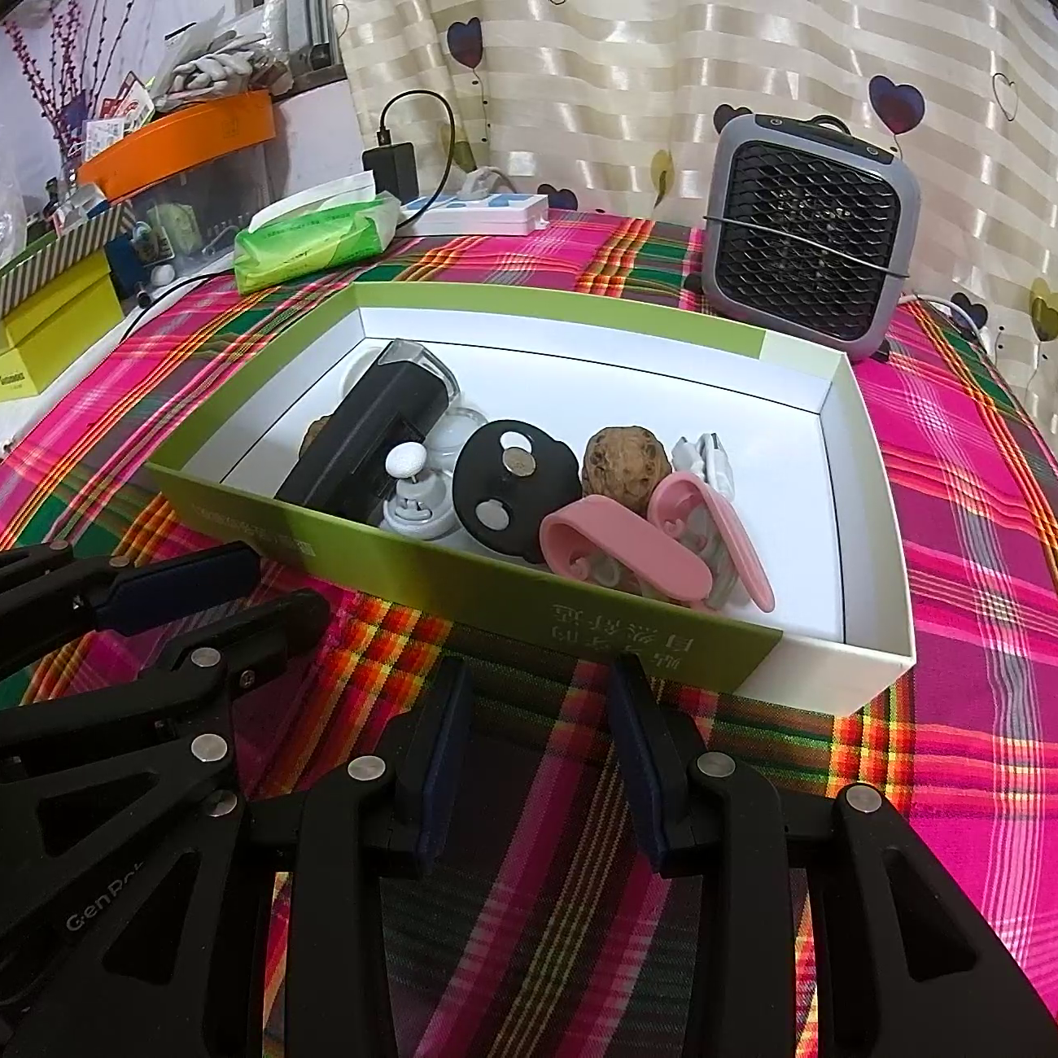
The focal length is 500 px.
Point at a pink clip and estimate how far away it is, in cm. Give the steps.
Location: (594, 523)
Opposite edges: (540, 525), (705, 565)
Size in the image = √((705 − 540)² + (565 − 525)²) = 170 px
Physical size ≈ 4.5 cm
Depth = focal length × physical size / size in the image = 500 × 4.5 / 170 = 13.2 cm
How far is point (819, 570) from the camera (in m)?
0.146
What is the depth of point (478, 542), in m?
0.144
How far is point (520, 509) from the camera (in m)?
0.141
